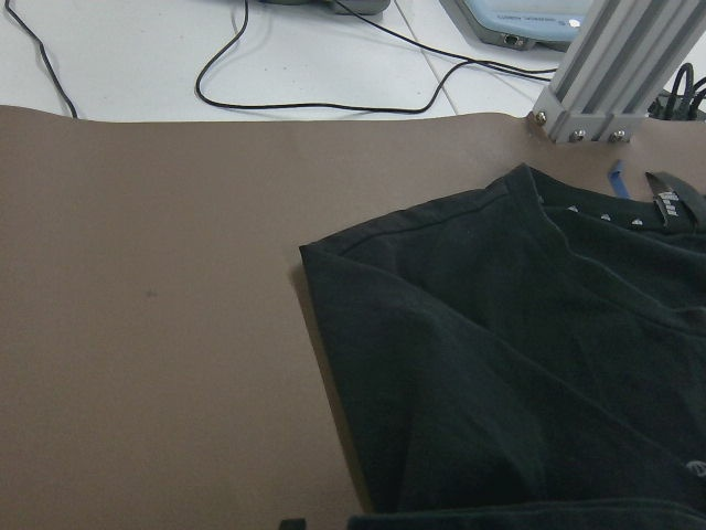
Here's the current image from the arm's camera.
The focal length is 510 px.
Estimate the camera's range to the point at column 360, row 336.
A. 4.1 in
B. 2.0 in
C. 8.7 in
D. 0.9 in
C
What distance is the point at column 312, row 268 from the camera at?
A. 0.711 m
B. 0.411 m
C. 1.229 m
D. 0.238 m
D
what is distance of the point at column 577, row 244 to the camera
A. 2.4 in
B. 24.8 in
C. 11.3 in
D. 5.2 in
C
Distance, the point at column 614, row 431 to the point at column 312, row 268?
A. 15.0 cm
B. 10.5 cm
A
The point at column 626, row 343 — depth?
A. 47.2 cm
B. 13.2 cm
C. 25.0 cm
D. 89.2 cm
C
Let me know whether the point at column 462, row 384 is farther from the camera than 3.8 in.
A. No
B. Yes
B
